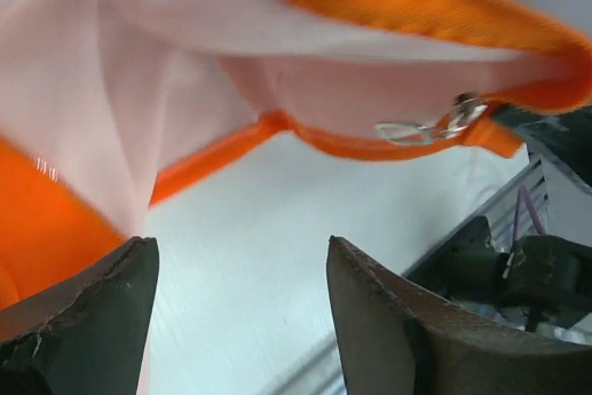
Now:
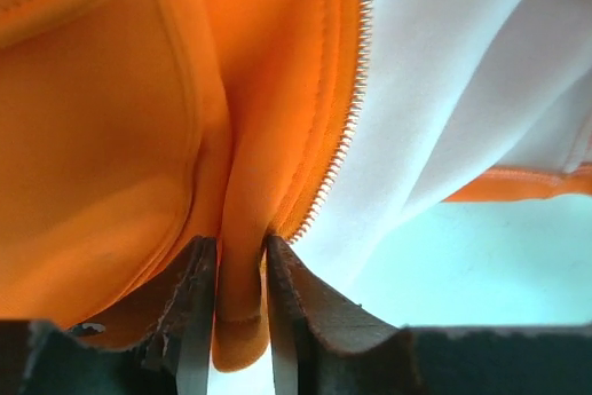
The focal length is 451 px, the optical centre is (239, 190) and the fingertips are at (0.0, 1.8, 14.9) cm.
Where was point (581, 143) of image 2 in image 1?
[246, 103]
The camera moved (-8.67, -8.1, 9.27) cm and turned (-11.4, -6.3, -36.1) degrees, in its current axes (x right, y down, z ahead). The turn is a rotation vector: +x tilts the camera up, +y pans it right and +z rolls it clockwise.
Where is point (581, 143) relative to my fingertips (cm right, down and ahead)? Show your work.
Match in image 1: (246, 103)
Lens distortion: small
Corrected for the turn = (246, 103) rotated by (11.4, 6.3, 36.1) degrees = (377, 48)
Shift in x = 377 − 581 = -204 px
Pixels from centre = 377 − 239 = 138 px
Depth = (focal length × move right − pixels from centre × move ahead) / shift = (451 × (-8.67) − 138 × 9.27) / (-204) = (-3910.17 − 1279.26) / (-204) = -5189.43 / (-204) = 25.4 cm
Right of the camera ≈ 19.5 cm
Down from the camera ≈ -2.7 cm
Offset = (right, down, depth) − fingertips = (19.5, -2.7, 25.4) − (0.0, 1.8, 14.9) = (19.5, -4.5, 10.5) cm
Is that point where the fingertips would close? no
